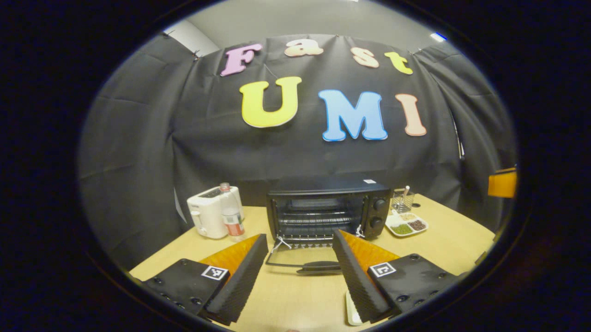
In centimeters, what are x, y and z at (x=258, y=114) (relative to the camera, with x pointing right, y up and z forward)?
(-19.8, 33.5, 73.3)

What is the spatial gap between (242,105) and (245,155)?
32.7 cm

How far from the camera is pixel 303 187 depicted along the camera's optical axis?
1.465 ft

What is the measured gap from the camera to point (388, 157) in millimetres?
695

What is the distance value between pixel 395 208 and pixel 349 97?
27.64 inches

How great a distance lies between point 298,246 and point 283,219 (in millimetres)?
133

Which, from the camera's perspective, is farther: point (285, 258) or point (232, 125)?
point (232, 125)

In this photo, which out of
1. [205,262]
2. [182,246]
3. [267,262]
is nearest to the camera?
[205,262]

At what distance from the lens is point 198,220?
0.429 meters

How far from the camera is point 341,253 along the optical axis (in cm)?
10.7

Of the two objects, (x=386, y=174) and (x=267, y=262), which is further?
(x=386, y=174)

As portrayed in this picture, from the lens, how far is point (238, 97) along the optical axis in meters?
0.736

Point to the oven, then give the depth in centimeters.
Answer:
(325, 210), 58.9 centimeters

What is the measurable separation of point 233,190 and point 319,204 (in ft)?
1.240

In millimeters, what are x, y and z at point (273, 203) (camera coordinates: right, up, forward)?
(-65, -116, 423)

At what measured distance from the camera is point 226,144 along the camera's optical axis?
75.7cm

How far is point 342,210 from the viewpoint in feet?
1.844

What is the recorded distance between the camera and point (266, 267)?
32.9 centimetres
